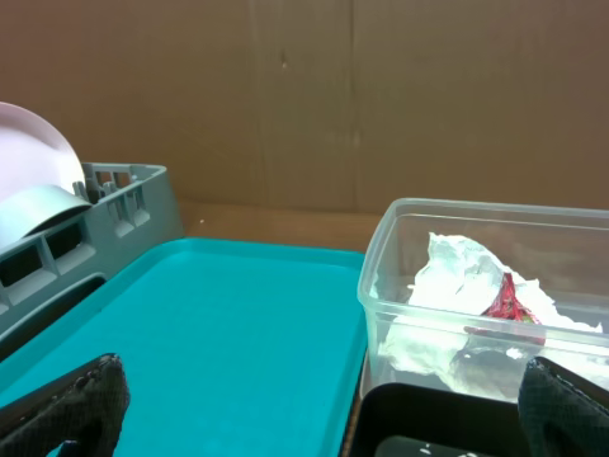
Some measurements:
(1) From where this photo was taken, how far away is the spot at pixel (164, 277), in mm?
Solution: 503 mm.
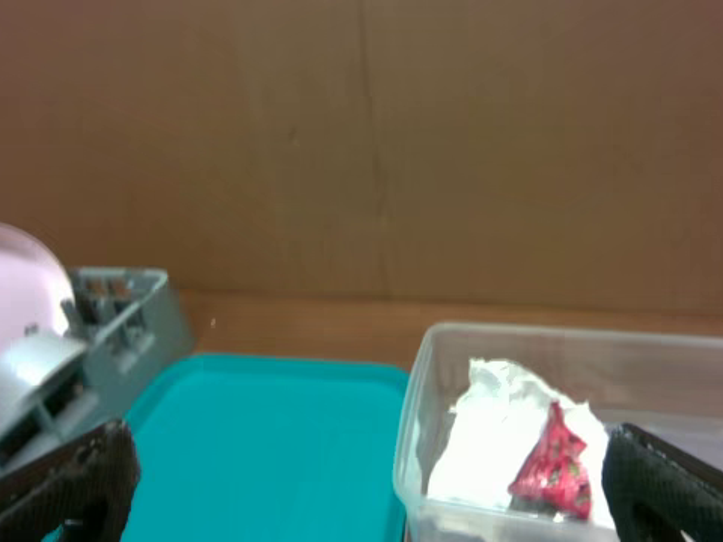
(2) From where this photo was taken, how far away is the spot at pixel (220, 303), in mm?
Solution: 721 mm.
